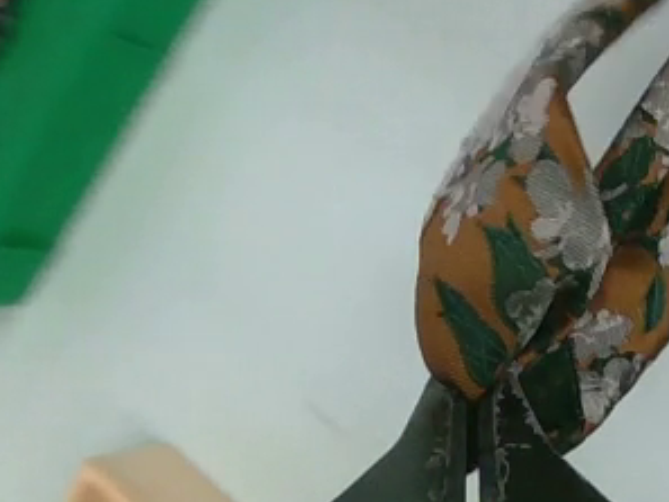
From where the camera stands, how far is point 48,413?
0.51 metres

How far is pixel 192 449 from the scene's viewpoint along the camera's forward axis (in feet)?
1.49

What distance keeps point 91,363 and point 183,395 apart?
0.07 meters

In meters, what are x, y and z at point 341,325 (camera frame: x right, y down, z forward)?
(0.004, 0.033, 0.406)

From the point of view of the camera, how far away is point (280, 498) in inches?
16.60

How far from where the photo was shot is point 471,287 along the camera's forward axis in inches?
4.82

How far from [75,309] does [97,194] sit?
0.209 ft

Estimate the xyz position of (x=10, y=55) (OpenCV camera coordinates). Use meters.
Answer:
(-0.182, -0.112, 0.540)

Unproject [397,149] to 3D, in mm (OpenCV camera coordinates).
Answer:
(29, -46, 395)

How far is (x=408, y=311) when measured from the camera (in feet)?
1.27

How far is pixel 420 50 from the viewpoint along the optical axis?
1.283 feet

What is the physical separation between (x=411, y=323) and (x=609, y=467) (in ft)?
0.35

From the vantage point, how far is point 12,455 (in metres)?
0.53

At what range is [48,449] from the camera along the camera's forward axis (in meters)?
0.51

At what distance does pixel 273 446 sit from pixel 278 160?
13.6cm

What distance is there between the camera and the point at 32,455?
51.6cm

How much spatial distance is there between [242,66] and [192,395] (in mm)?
165
